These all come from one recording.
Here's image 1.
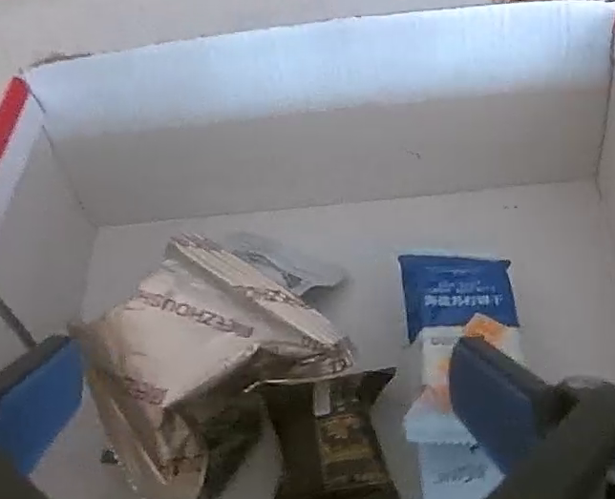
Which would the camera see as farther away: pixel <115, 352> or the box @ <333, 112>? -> The box @ <333, 112>.
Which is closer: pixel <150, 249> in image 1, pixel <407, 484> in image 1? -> Pixel <407, 484> in image 1.
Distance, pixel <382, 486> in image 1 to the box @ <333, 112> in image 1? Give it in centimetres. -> 16.6 cm.
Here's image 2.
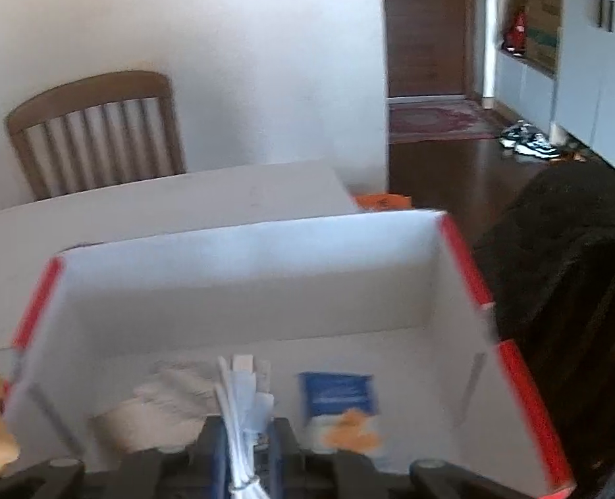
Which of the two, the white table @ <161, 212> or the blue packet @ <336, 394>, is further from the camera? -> The white table.
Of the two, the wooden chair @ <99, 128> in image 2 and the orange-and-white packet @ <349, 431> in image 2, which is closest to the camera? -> The orange-and-white packet.
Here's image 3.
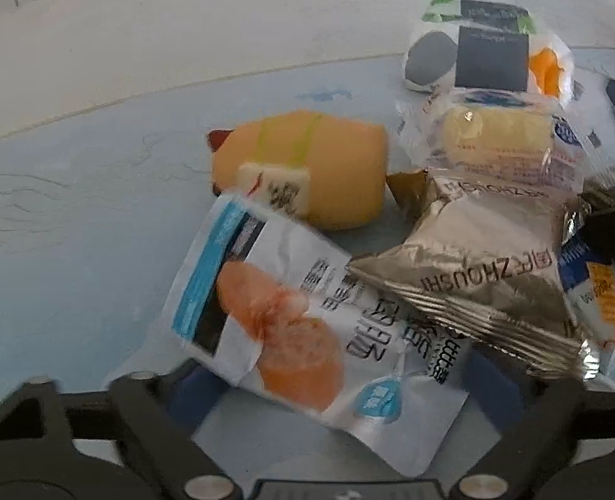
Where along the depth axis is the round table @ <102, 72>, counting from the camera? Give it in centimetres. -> 30.3 cm.
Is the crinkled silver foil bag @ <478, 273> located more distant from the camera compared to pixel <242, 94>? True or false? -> False.
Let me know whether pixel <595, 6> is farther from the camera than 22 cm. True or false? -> True.
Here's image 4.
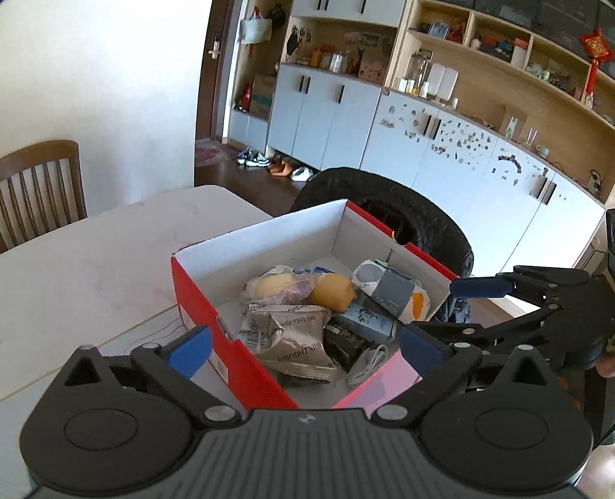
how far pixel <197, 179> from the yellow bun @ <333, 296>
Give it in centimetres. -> 221.5 cm.
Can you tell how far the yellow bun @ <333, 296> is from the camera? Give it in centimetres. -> 34.7 cm.
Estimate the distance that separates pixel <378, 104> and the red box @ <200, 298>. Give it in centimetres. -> 193.4 cm.
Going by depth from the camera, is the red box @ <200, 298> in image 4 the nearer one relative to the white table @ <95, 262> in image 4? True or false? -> True.
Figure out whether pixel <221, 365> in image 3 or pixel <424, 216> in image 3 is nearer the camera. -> Pixel <221, 365> in image 3.
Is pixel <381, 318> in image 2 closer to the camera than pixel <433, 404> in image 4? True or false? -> False.
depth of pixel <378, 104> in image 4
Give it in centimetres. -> 177.1 cm.
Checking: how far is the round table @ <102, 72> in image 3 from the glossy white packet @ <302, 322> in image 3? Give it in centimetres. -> 26.4 cm.
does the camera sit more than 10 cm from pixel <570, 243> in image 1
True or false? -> True.
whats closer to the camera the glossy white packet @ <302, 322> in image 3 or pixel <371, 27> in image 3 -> The glossy white packet @ <302, 322> in image 3.
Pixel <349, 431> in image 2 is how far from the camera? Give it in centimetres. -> 25.6 cm.
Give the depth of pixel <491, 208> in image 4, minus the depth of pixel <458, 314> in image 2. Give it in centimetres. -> 124.2 cm.
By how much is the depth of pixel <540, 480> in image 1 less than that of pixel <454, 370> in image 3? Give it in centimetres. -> 7.3 cm.
